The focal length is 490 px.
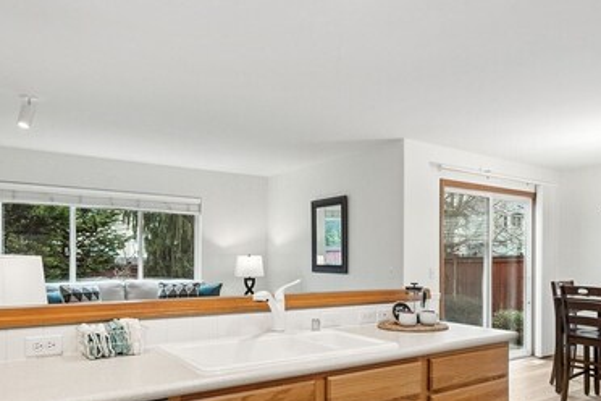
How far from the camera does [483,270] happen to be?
5161 millimetres

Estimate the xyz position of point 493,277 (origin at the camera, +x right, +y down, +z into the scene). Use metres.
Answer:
(2.14, 0.85, 5.23)

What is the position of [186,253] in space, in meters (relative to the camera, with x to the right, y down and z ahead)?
(-1.39, 0.67, 6.26)

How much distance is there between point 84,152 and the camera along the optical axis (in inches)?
217

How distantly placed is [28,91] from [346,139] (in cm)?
243

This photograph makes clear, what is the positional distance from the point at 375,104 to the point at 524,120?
3.96 feet

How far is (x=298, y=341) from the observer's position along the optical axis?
2158 mm

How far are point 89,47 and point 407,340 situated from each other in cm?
220

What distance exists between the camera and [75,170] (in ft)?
18.5

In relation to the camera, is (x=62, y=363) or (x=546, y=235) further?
(x=546, y=235)

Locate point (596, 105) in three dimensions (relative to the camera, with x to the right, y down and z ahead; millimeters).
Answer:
(2047, -648, 3302)

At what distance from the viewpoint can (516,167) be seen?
17.4ft

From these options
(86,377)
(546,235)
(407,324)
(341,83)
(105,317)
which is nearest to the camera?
(86,377)

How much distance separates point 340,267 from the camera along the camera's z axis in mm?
5140

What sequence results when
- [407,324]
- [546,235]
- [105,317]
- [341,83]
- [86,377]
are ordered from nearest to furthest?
[86,377]
[105,317]
[407,324]
[341,83]
[546,235]

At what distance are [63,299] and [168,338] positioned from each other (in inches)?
122

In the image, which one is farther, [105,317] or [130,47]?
[130,47]

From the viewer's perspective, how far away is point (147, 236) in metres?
6.03

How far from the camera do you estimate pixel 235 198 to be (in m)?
6.54

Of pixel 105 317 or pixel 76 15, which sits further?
pixel 76 15

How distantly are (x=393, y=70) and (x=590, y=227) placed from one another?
3.91 metres

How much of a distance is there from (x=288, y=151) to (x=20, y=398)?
4.00m

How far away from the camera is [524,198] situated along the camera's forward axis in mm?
5461
